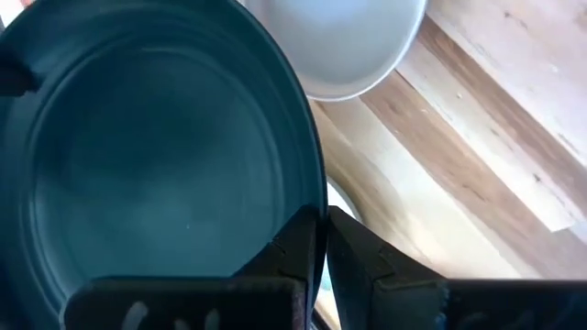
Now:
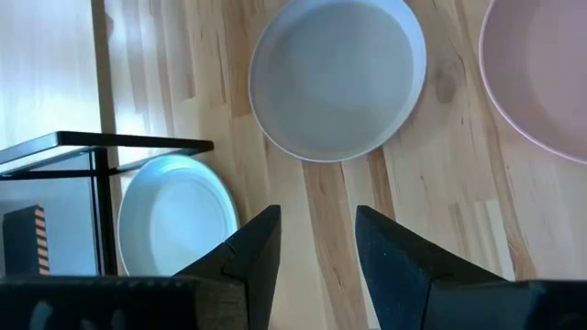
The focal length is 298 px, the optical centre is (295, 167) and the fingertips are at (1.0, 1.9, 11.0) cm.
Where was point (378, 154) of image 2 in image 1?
[431, 29]
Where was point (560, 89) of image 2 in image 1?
out of view
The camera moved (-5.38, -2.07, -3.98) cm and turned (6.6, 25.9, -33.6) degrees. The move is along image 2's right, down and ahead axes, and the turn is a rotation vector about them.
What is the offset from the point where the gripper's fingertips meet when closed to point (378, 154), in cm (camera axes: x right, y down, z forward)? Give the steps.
In image 1: (431, 29)
Lens distortion: small
With the camera's turn undone = (431, 29) rotated by (-6.6, -25.9, 33.6) degrees = (328, 129)
Parallax in x = 328 - 378 = -50 px
Pixels from centre = 328 - 295 = 33 px
Depth = (focal length * move right - pixels from centre * move ahead) / parallax = (298 * (-5.38) - 33 * (-3.98)) / (-50) = (-1603.24 - (-131.34)) / (-50) = -1471.9 / (-50) = 29.4 cm
Right of the camera = (x - centre x) * depth / focal length = (378 - 295) * 29.4 / 298 = 8.2 cm
Down from the camera = (y - centre y) * depth / focal length = (154 - 167) * 29.4 / 298 = -1.3 cm
Offset = (right, down, depth) - fingertips = (8.2, -1.3, 29.4) - (1.0, 1.9, 11.0) = (7.2, -3.2, 18.4) cm
Between the fingers? no
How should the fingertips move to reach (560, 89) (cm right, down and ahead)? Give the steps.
In image 1: out of view, so can't triangulate
Depth ~ 23.9 cm
Right of the camera ~ 21.6 cm
Down from the camera ~ -6.4 cm
Offset = (right, down, depth) - fingertips = (21.6, -6.4, 23.9) - (1.0, 1.9, 11.0) = (20.6, -8.3, 12.9) cm
Between the fingers? no
